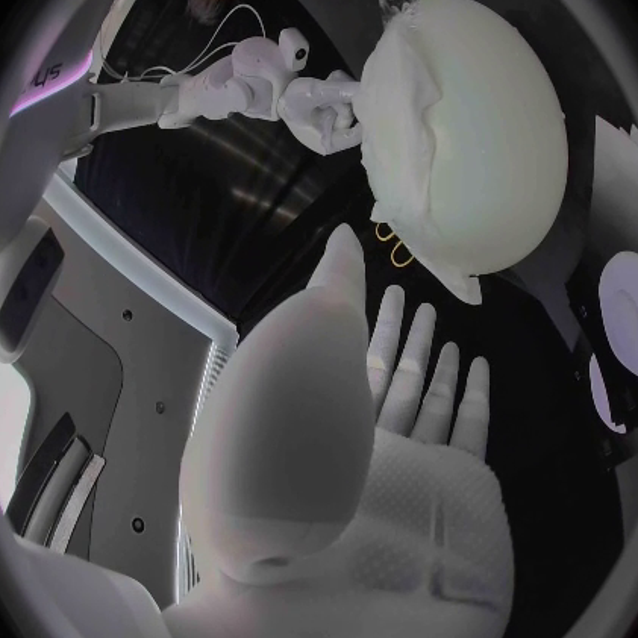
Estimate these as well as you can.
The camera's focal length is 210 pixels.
[request] If I'm looking through this camera, how far away is the point at column 244, row 308 (m)?
[reply] 1.79
[request] the camera and the point at column 272, row 288 less than 0.8 meters apart? Yes or no?
[reply] No.
[request] Tell me the distance between the point at column 173, row 349 and the point at column 272, row 288. [m]
[reply] 0.84
[request] depth of the point at column 181, row 346
[m]
[reply] 1.36
[request] Please report the distance between the lens and the point at column 281, row 223. [m]
[reply] 1.32
[request] How far from the camera would you say the point at column 193, row 319 is (m)?
[reply] 1.51
[request] Distance of the point at column 193, row 319 relative to the point at column 244, row 308 (m)?
[reply] 0.46
[request] Find the depth of the point at column 173, row 349. [m]
[reply] 1.30
